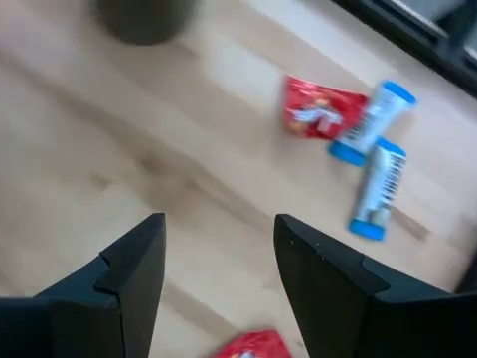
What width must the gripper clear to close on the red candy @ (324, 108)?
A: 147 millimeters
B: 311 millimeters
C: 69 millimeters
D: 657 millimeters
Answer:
C
